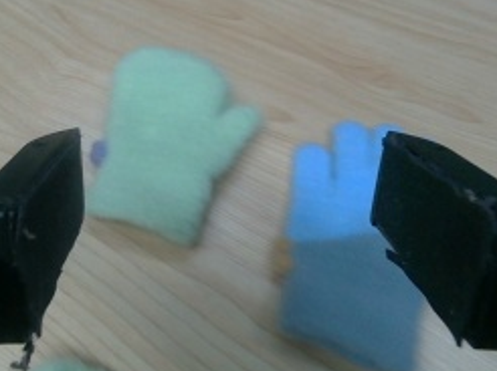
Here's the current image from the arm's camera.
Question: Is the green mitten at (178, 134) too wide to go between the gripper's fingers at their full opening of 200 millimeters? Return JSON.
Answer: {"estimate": false}

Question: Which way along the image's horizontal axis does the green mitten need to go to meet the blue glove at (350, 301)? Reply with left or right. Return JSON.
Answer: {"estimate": "right"}

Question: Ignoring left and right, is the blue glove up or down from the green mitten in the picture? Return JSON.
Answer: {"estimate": "down"}

